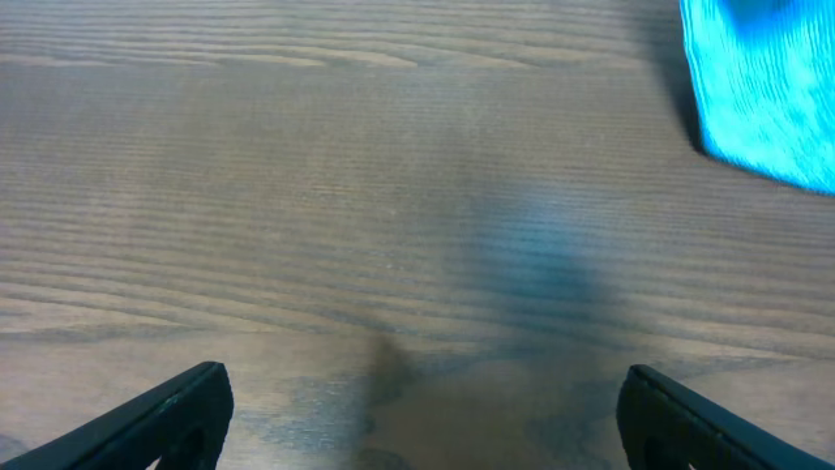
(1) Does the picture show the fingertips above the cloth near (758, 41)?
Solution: No.
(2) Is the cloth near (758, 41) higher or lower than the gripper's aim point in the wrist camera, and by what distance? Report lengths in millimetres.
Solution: 68 mm up.
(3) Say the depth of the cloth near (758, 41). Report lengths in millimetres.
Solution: 197 mm.
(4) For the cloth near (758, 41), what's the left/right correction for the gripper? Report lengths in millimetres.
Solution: 159 mm right.
